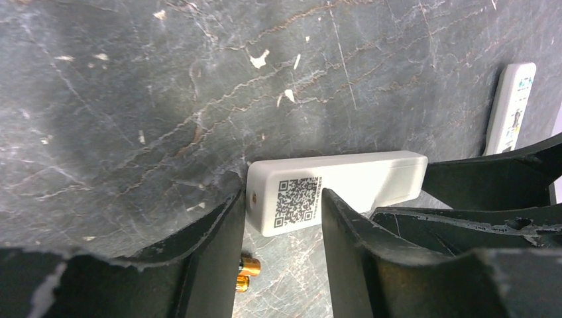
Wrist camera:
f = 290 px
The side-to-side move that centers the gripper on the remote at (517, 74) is 23.8 cm to the right.
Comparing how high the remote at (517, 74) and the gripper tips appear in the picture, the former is higher.
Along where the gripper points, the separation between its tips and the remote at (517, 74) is 16.7 cm.
